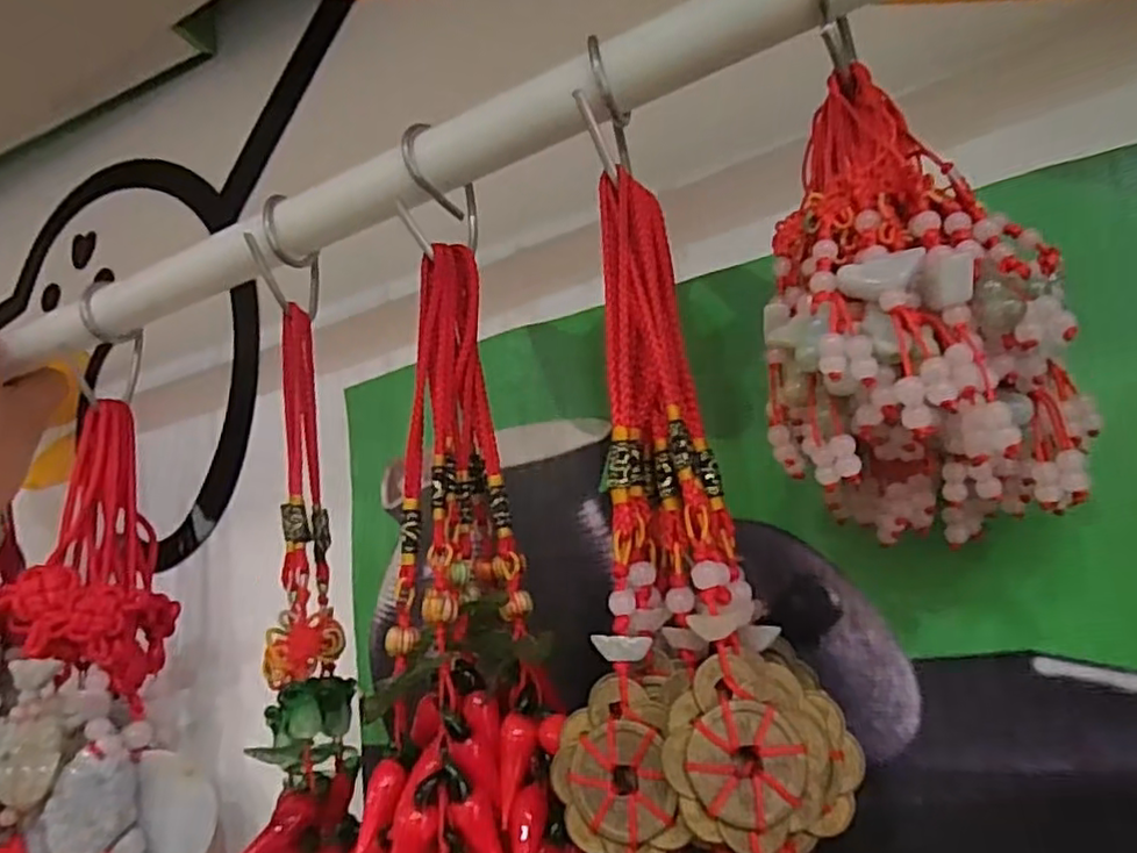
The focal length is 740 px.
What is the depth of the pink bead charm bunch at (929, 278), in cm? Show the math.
Opposite edges: (845, 65), (963, 543)
True size ~ 10.9 cm
Size in pixels = sqrt((963 - 845)**2 + (543 - 65)**2) = 492 px
Depth = focal length * true size / size in pixels = 740 * 10.9 / 492 = 16.4 cm
